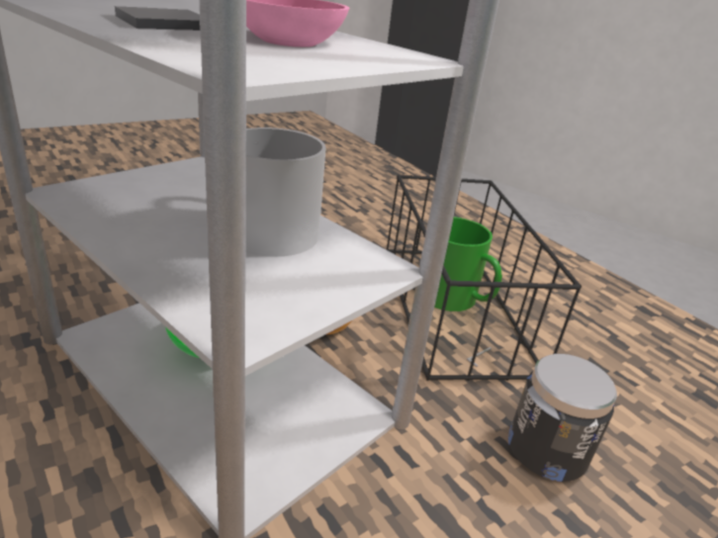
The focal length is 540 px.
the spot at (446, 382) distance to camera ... 0.646 metres.
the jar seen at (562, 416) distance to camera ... 0.497 metres.
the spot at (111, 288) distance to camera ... 0.739 metres.
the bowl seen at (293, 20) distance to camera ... 0.355 metres.
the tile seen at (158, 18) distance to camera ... 0.381 metres.
